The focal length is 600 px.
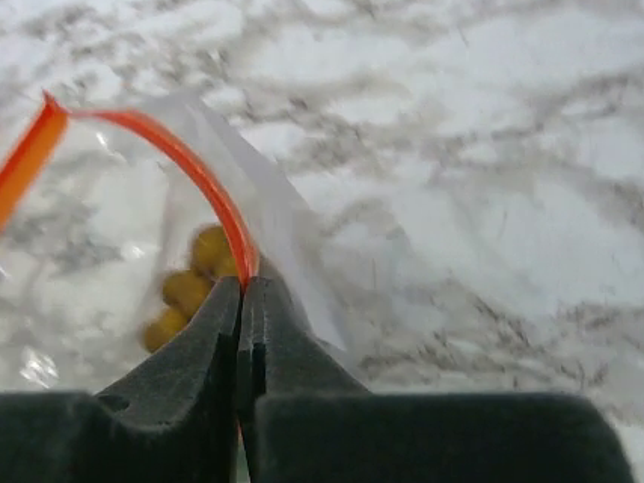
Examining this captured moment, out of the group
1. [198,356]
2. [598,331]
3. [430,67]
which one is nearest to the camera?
[198,356]

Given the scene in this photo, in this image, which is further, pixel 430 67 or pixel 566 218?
pixel 430 67

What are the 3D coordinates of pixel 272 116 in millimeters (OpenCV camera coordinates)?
(-38, -95, 447)

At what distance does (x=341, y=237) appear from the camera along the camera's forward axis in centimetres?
39.4

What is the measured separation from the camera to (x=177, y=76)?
19.46 inches

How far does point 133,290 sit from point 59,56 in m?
0.276

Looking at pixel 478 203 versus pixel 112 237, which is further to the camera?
pixel 112 237

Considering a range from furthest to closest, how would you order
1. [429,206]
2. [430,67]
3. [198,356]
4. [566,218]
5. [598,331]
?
1. [430,67]
2. [429,206]
3. [566,218]
4. [598,331]
5. [198,356]

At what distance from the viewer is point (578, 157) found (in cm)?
36.4

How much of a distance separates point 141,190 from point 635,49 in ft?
1.176

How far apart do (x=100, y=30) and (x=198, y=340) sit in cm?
53.7

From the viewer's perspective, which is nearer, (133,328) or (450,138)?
(450,138)

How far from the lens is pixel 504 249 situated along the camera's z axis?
0.359m

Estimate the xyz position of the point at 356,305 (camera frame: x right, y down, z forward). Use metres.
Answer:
(0.021, 0.040, 0.376)

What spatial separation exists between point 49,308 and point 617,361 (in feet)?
1.277

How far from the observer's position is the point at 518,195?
0.368m

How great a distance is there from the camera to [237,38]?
0.487 metres

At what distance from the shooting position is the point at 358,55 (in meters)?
0.442

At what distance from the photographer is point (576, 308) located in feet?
1.104

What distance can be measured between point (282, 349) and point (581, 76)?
13.93 inches

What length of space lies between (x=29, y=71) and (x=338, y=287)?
0.403 metres

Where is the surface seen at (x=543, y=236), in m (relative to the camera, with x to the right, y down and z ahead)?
(0.128, -0.003, 0.355)

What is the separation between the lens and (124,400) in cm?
7.2
